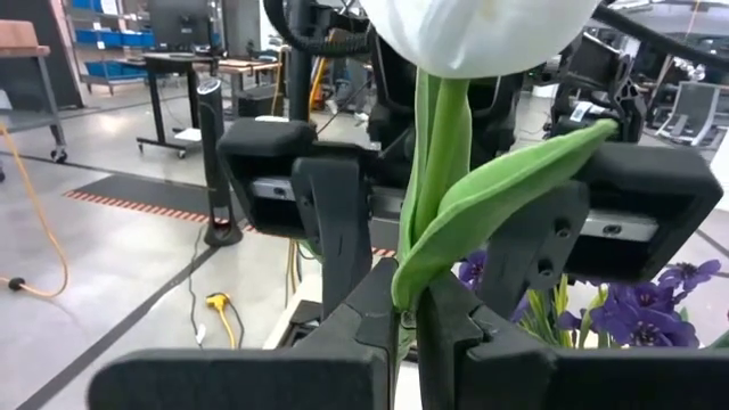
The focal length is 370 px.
pixel column 0, row 248 camera distance - 2.17m
pixel column 113, row 92 observed depth - 5.77m
pixel column 65, row 339 depth - 1.61m
